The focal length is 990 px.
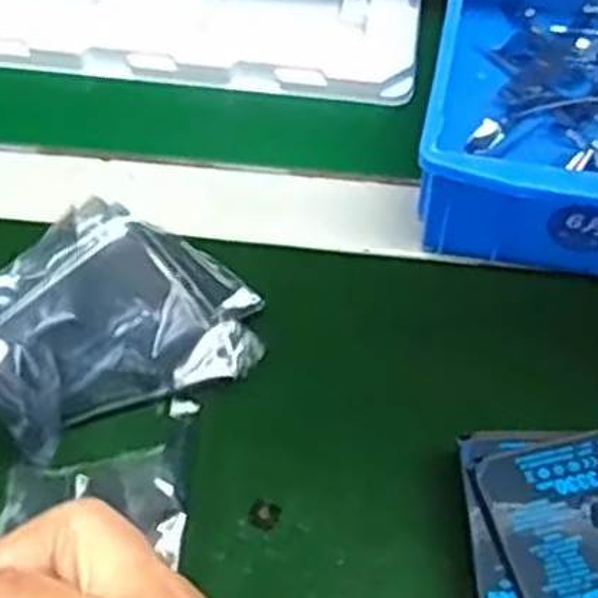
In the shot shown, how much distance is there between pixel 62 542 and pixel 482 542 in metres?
0.139

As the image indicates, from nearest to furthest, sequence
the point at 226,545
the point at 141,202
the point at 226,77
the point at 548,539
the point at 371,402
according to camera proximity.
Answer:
1. the point at 548,539
2. the point at 226,545
3. the point at 371,402
4. the point at 141,202
5. the point at 226,77

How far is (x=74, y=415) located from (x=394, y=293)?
141 millimetres

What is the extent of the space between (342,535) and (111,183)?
19.9 cm

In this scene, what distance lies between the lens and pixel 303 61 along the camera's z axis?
0.493 m

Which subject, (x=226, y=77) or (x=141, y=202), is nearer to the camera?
(x=141, y=202)

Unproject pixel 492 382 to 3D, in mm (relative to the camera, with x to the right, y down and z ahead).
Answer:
(77, 33, 393)

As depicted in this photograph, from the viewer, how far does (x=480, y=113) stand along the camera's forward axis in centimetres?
47.3

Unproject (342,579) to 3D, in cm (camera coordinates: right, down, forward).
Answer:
(1.5, 9.8, 34.6)

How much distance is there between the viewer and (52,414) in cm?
36.9

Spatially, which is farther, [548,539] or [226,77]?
[226,77]

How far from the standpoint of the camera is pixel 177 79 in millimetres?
496

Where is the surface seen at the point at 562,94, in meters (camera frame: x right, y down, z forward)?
(0.128, -0.099, 0.479)

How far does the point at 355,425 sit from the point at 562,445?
8.1 centimetres

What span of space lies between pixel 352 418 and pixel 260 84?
192 mm

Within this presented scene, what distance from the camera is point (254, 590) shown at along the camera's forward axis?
1.125ft

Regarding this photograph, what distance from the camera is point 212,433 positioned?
37.5 cm

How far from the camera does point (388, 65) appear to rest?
48.4 cm

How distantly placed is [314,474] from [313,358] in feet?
0.164

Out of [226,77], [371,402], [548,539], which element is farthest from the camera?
[226,77]

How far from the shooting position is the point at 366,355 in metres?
0.399

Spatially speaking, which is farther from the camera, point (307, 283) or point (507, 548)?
point (307, 283)

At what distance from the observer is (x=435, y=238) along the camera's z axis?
0.418 metres
